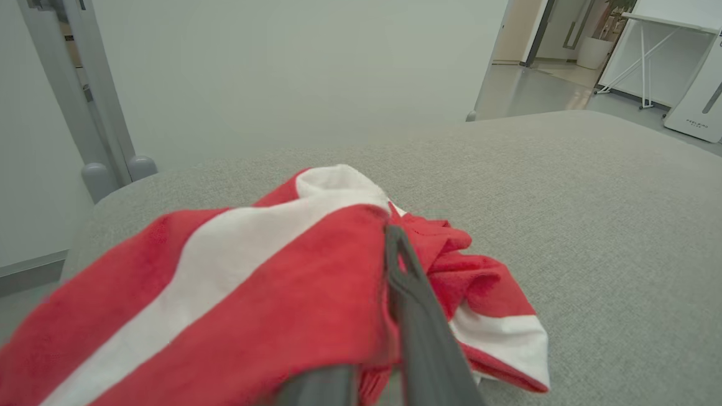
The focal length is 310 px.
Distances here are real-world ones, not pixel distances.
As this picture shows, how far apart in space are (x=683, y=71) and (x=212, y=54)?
11.148 ft

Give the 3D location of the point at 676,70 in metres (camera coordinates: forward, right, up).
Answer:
(2.302, 2.544, 1.071)

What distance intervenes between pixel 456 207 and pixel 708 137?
2973 mm

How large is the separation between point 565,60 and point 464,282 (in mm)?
4855

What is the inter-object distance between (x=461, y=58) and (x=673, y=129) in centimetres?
242.0

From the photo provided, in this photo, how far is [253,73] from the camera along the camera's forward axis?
0.571 meters

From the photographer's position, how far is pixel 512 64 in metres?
3.479

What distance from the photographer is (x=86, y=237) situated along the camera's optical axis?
9.71 inches

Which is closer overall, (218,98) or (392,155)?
(392,155)

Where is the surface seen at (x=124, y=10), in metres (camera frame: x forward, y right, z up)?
(0.430, -0.339, 0.275)

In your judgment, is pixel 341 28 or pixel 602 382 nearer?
pixel 602 382

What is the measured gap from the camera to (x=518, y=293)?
0.153 metres

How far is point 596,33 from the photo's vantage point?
3.629 m

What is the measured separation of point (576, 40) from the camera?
145.67 inches

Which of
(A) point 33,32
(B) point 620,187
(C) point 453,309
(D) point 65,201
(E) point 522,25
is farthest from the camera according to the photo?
(E) point 522,25

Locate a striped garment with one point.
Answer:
(249,284)

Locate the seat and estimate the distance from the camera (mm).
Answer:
(622, 234), 273 mm

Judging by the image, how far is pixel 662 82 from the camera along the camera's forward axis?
2.405 meters

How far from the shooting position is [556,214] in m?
0.286
